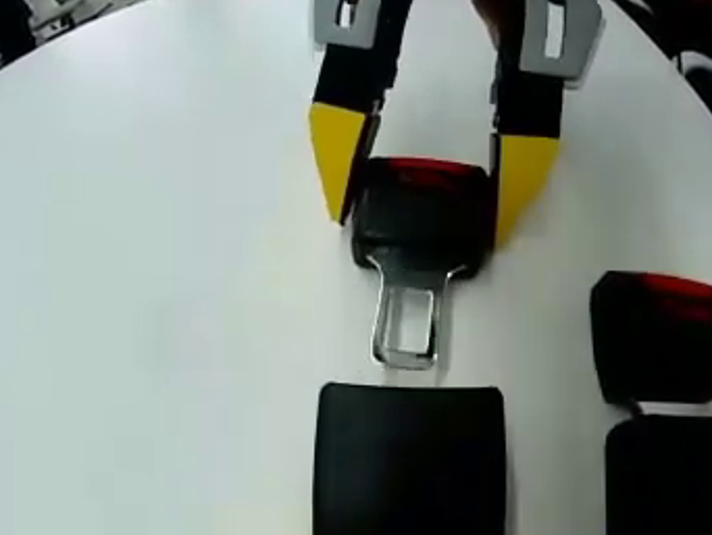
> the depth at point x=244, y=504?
4.9 in
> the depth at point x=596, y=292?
5.4 in
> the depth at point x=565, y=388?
5.3 in
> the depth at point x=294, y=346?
6.1 in
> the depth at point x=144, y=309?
6.7 in
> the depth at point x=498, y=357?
5.7 in
